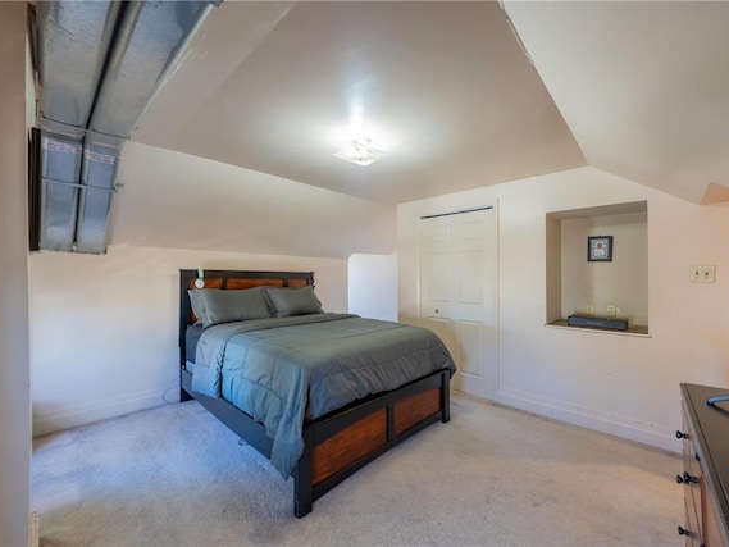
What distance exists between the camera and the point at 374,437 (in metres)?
2.18

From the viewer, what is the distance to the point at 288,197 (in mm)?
3211

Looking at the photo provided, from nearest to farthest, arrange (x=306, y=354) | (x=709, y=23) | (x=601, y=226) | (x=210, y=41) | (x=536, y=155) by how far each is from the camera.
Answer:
(x=709, y=23)
(x=210, y=41)
(x=306, y=354)
(x=536, y=155)
(x=601, y=226)

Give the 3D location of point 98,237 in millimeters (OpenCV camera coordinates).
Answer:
(-2006, -272, 2544)

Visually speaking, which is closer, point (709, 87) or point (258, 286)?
point (709, 87)

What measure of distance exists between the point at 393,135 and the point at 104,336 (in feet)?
9.55

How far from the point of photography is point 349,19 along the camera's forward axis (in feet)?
3.58

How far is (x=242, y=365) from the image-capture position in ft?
7.14

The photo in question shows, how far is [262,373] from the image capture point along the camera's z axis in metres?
2.02

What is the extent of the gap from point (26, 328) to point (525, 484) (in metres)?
2.46

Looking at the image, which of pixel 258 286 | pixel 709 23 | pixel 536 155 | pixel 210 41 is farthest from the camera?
pixel 258 286

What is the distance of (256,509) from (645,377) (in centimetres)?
276

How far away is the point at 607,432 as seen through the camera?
8.26ft

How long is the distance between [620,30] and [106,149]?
2288 millimetres

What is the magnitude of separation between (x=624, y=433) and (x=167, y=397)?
12.8 ft

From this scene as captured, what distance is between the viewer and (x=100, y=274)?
2.87 meters

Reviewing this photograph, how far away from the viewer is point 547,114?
171 cm

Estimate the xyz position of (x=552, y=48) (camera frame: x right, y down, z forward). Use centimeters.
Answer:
(59, -70, 102)

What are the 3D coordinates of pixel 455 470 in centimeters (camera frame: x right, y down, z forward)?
(58, 125, 208)

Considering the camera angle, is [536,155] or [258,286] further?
[258,286]

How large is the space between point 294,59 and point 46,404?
3.14 m

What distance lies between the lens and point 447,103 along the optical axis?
162 cm
